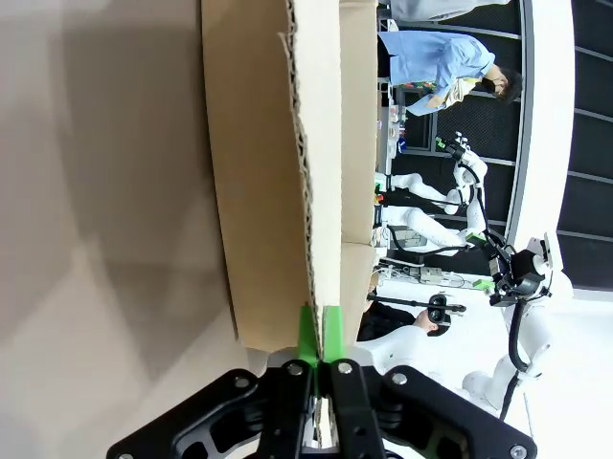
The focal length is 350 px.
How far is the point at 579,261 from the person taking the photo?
3.946m

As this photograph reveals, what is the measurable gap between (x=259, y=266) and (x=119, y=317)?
0.105 meters

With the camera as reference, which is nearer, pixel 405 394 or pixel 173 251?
pixel 405 394

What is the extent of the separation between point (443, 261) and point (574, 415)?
289.0cm

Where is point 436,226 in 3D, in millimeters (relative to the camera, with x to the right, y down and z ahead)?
(736, -49, 1872)

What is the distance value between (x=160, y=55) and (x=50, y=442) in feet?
0.720

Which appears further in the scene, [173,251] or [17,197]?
[173,251]

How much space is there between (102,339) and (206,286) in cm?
10.1

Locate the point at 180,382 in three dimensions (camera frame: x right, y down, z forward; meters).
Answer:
(-0.091, 0.107, 0.225)

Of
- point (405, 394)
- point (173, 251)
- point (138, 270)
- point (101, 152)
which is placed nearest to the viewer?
point (405, 394)

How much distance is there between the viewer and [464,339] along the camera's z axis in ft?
12.349

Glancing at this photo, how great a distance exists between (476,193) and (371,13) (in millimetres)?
1763

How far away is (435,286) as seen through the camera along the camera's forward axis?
468.4cm

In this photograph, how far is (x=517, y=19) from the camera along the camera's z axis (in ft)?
10.373

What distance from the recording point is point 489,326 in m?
3.903

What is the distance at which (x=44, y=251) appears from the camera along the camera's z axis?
4.77 inches

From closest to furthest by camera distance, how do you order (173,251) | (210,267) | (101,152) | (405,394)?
(405,394) < (101,152) < (173,251) < (210,267)

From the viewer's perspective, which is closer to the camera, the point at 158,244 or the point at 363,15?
the point at 158,244

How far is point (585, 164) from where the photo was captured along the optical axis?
3.426 meters

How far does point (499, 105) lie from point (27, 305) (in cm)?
468.8

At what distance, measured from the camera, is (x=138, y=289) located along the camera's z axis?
7.35 inches

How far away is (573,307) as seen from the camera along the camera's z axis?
400.6cm

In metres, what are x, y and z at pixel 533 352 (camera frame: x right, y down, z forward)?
(0.479, 0.247, 0.591)
